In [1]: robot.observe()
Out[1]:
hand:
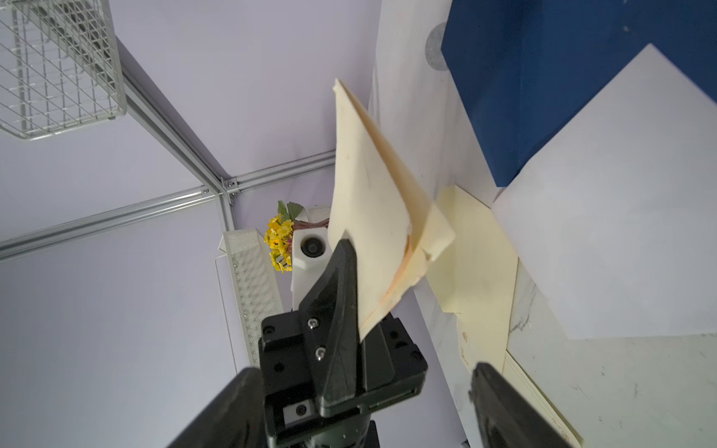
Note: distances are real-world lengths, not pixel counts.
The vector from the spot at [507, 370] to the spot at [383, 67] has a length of 451 mm.
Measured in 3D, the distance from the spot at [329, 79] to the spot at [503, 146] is 407 mm.
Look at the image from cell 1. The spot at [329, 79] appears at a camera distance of 539 mm.
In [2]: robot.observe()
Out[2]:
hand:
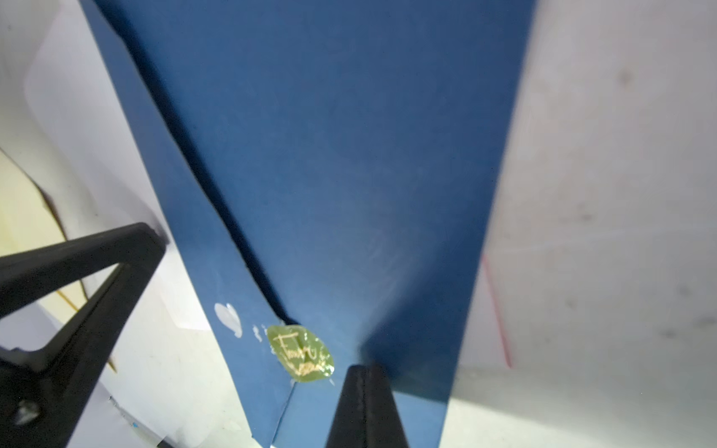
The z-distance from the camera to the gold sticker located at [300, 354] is 115 mm.
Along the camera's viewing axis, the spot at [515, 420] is 79 mm out.
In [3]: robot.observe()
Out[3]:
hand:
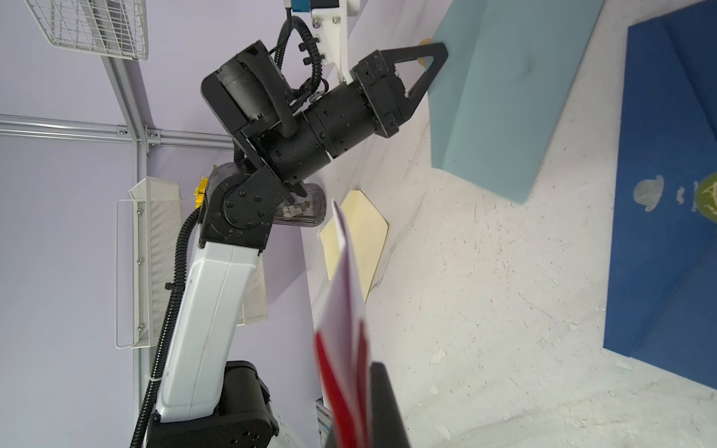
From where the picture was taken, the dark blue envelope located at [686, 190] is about 173 mm away.
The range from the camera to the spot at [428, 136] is 372 mm.
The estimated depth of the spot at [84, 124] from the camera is 689 mm.
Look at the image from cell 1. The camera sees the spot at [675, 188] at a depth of 141 mm.
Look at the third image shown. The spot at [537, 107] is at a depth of 251 mm.
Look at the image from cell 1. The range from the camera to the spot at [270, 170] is 764 mm.
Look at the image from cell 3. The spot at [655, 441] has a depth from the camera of 198 mm.
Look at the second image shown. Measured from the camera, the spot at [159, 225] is 126 mm away.
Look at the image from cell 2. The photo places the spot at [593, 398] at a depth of 64 mm.
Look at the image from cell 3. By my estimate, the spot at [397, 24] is 413 mm from the camera.
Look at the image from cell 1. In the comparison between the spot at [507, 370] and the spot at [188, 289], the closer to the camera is the spot at [507, 370].
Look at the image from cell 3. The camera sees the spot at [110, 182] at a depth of 706 mm.
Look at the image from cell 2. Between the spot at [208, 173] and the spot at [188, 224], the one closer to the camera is the spot at [208, 173].
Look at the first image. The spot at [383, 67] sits 464 mm from the camera.
